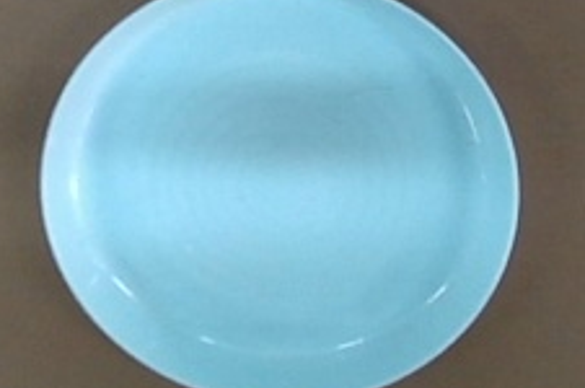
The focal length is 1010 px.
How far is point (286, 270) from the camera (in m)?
0.415
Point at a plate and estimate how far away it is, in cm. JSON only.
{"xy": [278, 172], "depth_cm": 40.3}
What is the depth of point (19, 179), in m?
0.416
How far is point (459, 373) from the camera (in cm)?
42.6
